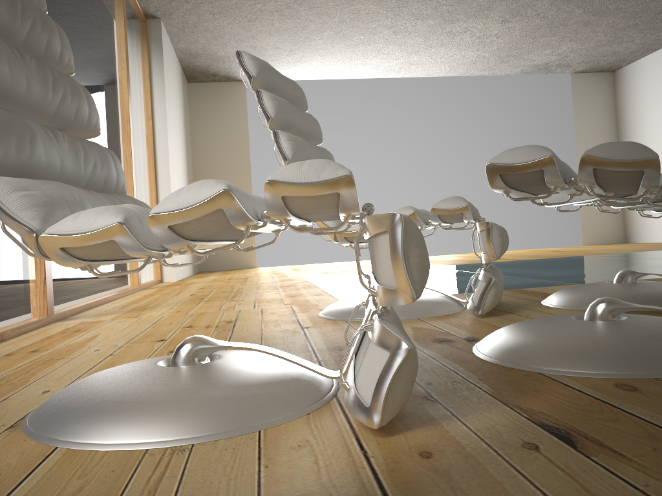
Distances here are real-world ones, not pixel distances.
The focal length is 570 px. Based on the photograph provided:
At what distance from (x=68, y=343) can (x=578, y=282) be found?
87.7 inches

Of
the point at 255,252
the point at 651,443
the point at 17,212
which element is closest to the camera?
the point at 651,443

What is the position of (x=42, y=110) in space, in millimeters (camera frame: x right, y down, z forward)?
(-557, -234, 1109)

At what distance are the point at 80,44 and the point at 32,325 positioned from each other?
1.71 metres

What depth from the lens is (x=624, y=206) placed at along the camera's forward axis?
2.13m

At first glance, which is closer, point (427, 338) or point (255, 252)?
point (427, 338)

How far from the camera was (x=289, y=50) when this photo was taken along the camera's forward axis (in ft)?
21.0

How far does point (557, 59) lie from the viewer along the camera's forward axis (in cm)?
739

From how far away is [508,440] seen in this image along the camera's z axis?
728mm

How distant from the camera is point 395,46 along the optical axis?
6523 millimetres

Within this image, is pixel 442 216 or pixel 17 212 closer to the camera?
pixel 17 212

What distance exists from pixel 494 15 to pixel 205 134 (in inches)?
149

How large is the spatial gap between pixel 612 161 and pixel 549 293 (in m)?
1.50

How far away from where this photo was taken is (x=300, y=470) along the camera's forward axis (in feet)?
2.21

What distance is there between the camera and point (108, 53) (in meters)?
3.84

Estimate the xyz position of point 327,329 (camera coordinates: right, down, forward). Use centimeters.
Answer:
(-1, 30, 177)

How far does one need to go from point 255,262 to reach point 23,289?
5255 millimetres

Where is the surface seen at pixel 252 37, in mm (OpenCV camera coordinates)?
(-815, -2011, 5944)

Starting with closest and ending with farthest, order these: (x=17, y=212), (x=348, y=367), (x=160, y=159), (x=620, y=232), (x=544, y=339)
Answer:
1. (x=17, y=212)
2. (x=348, y=367)
3. (x=544, y=339)
4. (x=160, y=159)
5. (x=620, y=232)

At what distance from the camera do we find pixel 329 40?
6183 millimetres

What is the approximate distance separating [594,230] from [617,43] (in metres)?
2.56

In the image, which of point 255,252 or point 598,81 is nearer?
point 255,252

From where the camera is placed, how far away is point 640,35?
6656 mm
